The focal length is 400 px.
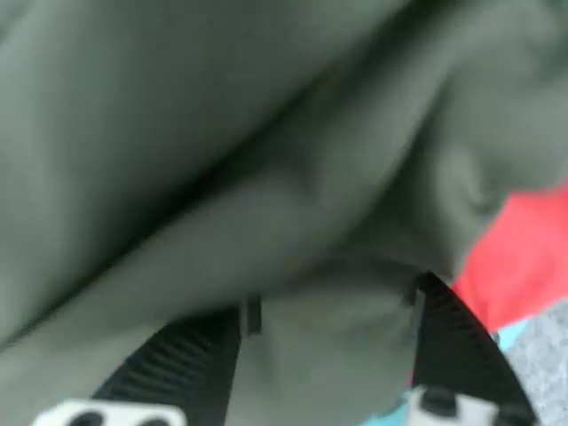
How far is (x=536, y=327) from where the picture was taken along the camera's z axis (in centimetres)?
19.0

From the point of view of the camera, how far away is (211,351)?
96 mm

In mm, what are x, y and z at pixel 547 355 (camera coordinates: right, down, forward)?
(129, 69, 195)

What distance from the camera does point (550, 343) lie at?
0.632ft

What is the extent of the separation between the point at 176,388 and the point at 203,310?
0.034 metres

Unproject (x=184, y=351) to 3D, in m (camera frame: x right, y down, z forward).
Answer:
(-0.023, 0.032, 0.094)

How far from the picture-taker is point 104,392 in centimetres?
8.0

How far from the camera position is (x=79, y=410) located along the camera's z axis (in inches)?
2.93

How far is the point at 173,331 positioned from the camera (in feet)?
0.330

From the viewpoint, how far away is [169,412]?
76 mm

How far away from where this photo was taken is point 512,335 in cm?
19.1
